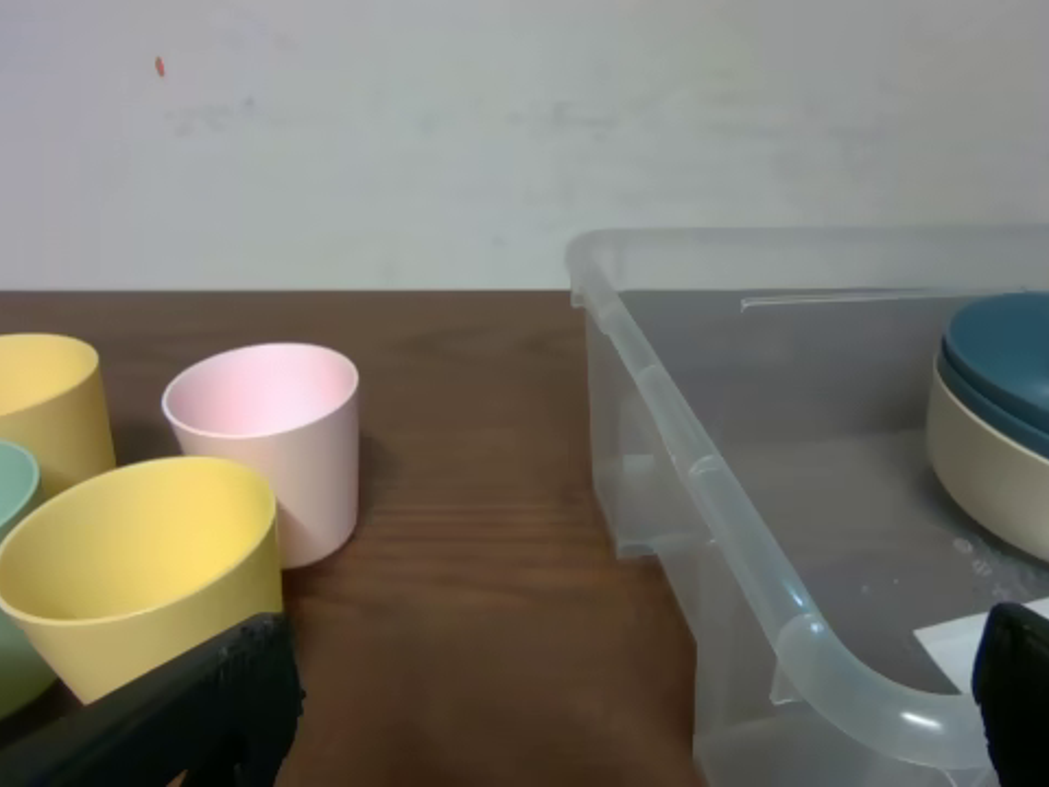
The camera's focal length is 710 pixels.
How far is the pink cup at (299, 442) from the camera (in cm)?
32.4
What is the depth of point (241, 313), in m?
0.544
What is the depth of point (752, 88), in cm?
53.9
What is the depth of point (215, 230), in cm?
55.0
